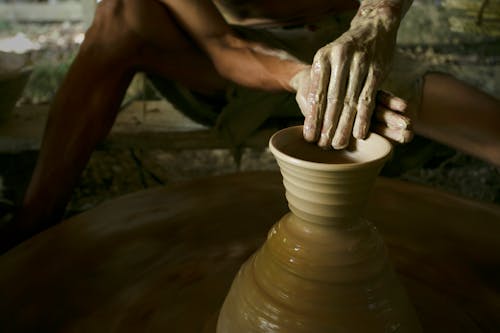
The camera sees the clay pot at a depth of 1.12 meters.
